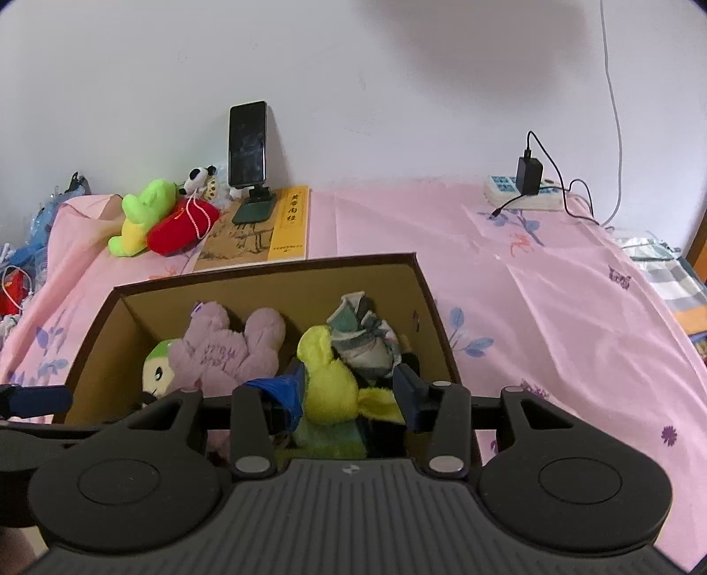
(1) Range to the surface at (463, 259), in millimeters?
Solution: 456
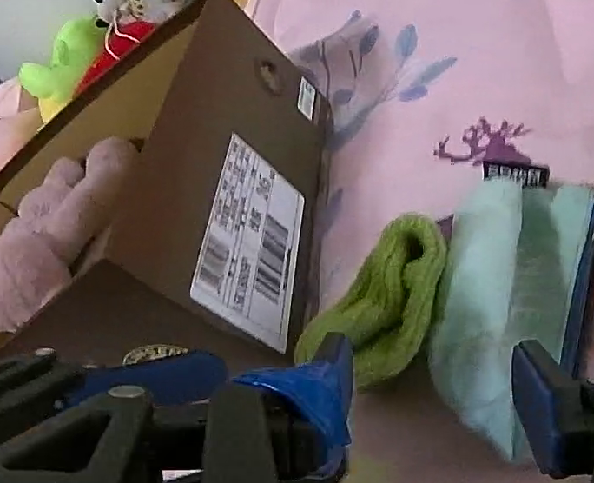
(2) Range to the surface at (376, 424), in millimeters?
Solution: 258
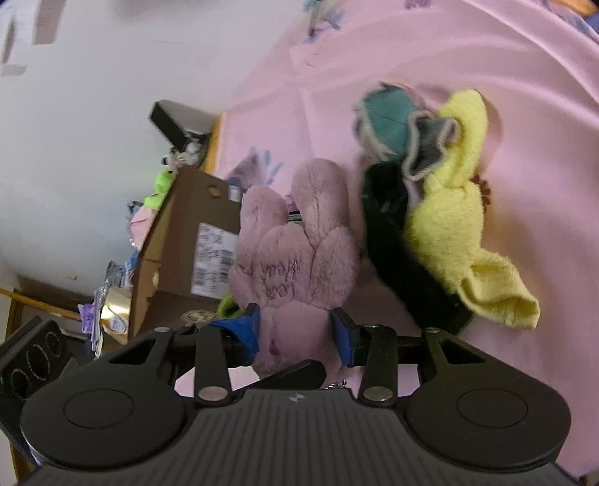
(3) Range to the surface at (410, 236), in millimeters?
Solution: 138
